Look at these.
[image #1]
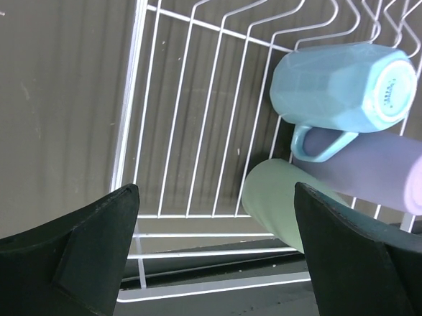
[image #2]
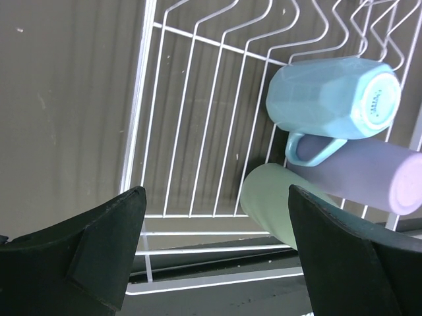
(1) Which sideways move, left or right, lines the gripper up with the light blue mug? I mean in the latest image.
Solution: right
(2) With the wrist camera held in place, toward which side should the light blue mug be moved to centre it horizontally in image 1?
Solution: left
